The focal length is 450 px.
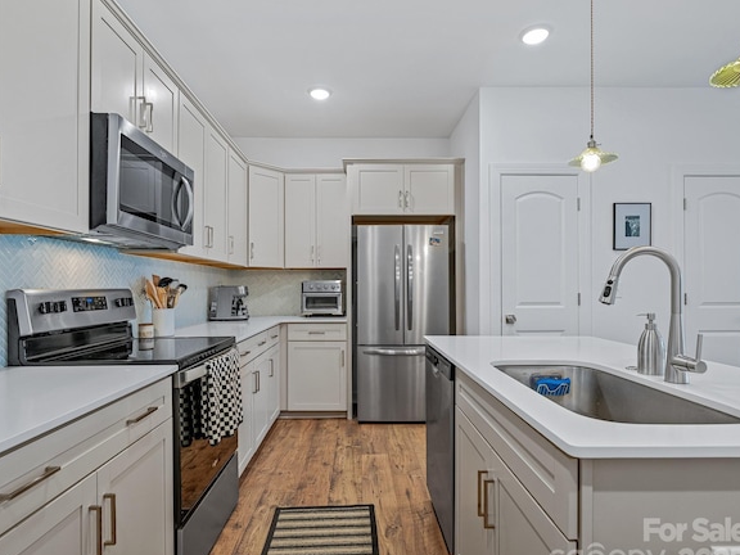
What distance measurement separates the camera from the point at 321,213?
4326 millimetres

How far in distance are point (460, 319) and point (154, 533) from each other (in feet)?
9.72

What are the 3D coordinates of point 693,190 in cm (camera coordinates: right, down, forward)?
(250, -67, 352)

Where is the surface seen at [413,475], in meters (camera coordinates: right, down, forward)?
(0.27, 1.25, 2.80)

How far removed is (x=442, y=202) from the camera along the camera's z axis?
4095 millimetres

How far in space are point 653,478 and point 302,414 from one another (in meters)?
3.56

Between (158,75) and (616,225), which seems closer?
(158,75)

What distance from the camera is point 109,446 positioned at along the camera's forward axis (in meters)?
1.22

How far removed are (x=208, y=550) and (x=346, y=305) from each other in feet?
8.95

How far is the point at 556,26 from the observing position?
2.66 m

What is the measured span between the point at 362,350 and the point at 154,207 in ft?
7.66

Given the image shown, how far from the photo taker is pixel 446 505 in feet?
6.44

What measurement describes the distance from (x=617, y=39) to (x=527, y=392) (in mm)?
2645

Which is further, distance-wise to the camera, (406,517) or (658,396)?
(406,517)

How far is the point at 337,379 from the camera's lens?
160 inches

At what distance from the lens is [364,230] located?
12.9 ft

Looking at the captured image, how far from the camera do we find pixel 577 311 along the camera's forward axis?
347 centimetres

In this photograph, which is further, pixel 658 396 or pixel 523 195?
pixel 523 195

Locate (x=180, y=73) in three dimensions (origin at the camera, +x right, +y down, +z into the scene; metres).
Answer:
(-1.34, -1.43, 3.17)

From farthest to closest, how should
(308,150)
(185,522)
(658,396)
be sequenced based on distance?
(308,150) → (185,522) → (658,396)

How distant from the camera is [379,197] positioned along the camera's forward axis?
4.10 metres

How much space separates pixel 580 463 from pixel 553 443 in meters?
0.08

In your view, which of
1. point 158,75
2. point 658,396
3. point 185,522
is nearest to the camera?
point 658,396
